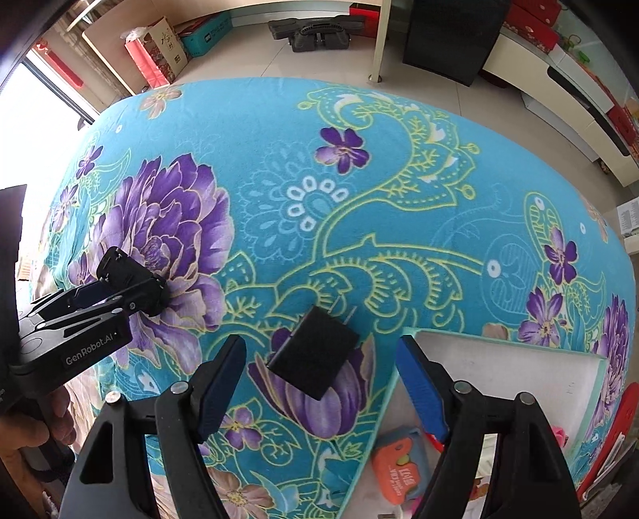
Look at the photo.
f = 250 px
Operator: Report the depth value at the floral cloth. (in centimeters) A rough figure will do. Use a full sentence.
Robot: In this image, the depth of the floral cloth is roughly 17 centimeters.
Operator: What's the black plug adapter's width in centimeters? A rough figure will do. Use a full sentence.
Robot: In reality, the black plug adapter is 4 centimeters wide.
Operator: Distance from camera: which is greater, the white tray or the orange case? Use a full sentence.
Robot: Comparing the orange case and the white tray, the more distant object is the white tray.
